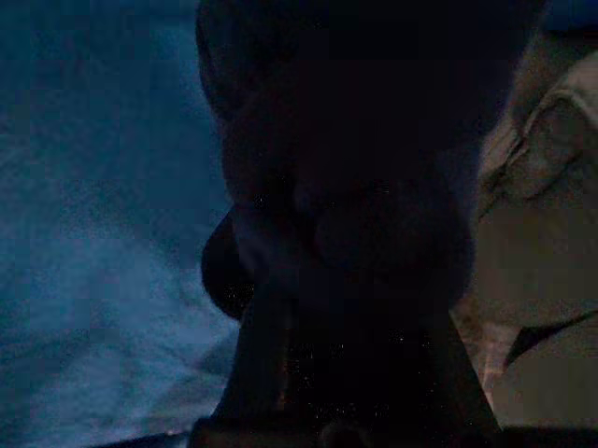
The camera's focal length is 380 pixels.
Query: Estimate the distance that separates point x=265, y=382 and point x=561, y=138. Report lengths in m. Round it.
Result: Roughly 0.42 m.
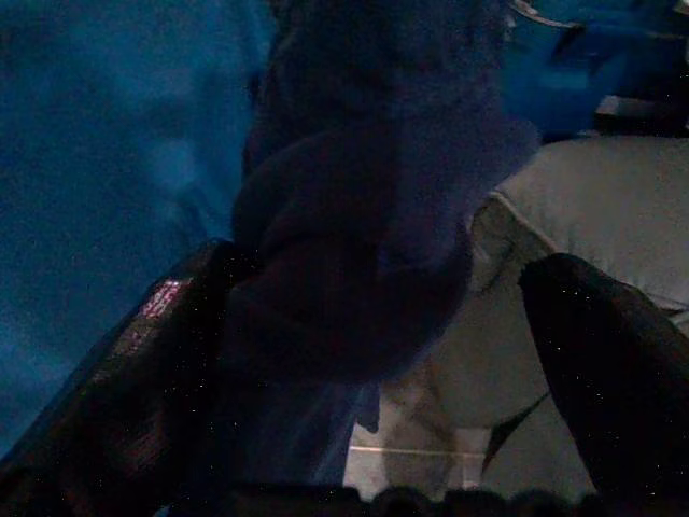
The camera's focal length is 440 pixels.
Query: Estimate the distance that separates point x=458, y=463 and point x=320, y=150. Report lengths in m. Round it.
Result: Roughly 0.79 m.
